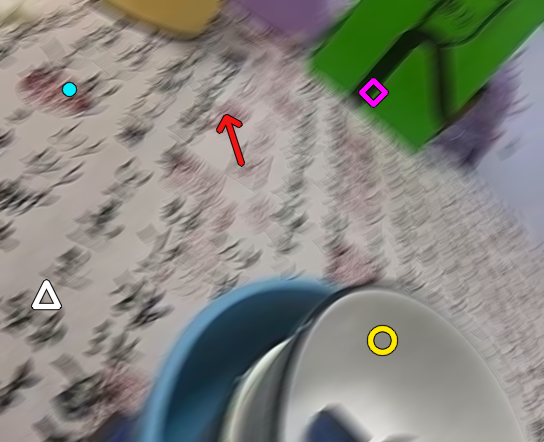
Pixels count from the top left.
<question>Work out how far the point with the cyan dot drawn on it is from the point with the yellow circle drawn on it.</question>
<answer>227 mm</answer>
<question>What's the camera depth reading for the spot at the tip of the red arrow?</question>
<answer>378 mm</answer>
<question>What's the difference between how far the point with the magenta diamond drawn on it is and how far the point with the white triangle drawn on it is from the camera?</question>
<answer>431 mm</answer>
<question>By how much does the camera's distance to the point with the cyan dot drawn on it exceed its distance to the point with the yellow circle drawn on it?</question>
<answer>130 mm</answer>
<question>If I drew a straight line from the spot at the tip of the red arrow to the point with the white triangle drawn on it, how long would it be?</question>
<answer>227 mm</answer>
